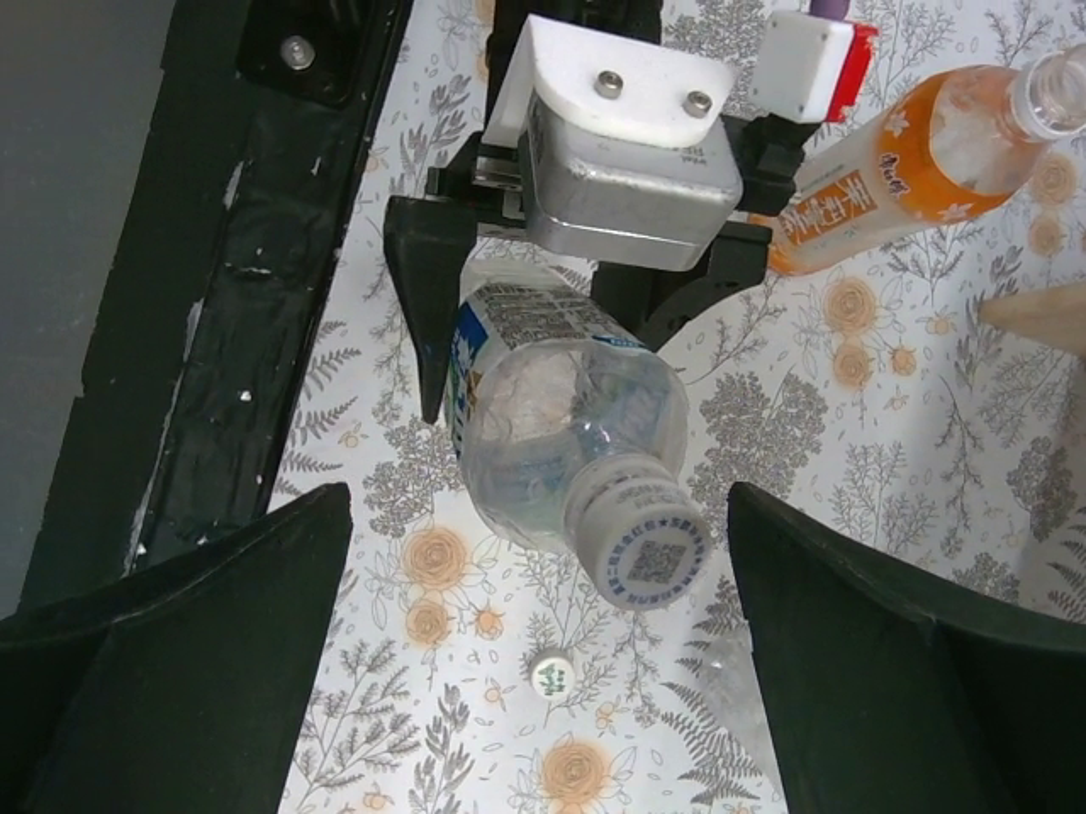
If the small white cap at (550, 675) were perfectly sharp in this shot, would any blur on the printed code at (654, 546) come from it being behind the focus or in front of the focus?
in front of the focus

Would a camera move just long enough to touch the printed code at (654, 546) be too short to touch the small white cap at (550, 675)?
yes

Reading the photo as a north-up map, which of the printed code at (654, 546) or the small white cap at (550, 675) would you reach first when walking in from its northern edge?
the printed code

